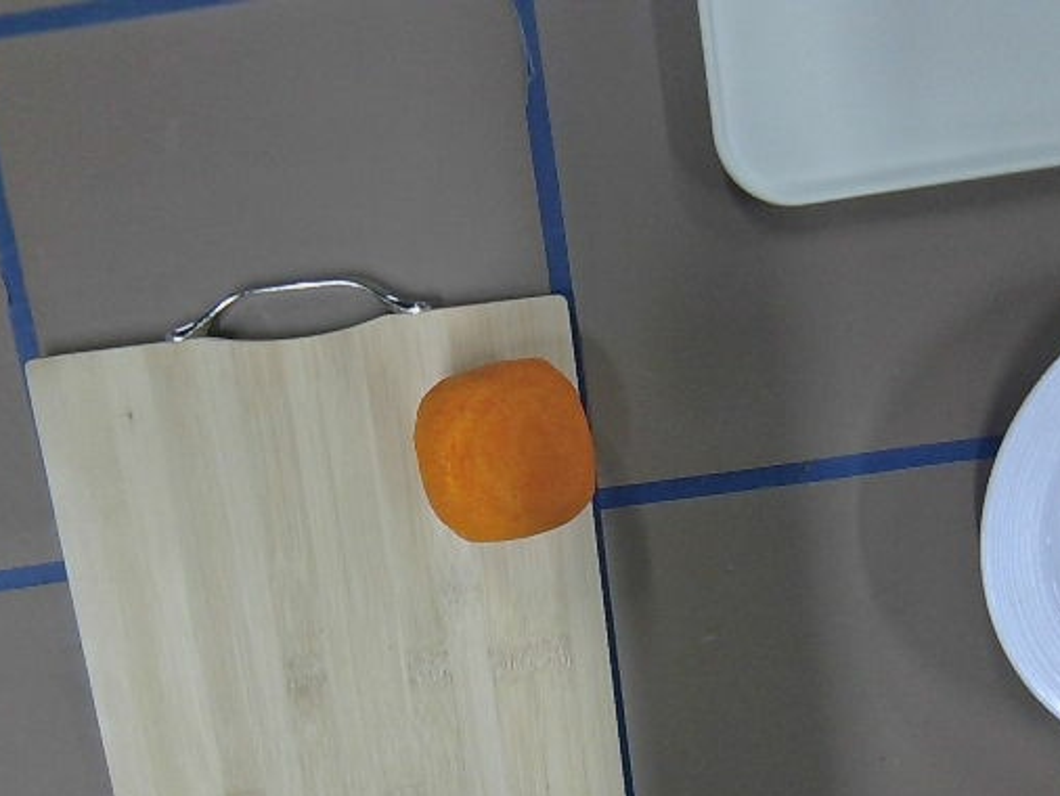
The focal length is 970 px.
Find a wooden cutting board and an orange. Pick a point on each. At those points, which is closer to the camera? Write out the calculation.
Wooden cutting board: pixel (311, 660), depth ≈ 44.9 cm
Orange: pixel (501, 428), depth ≈ 35.9 cm
Compare the depths: 35.9 < 44.9
Answer: orange
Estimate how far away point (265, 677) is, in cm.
45.1
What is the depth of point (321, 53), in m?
0.41
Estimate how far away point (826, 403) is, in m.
0.44
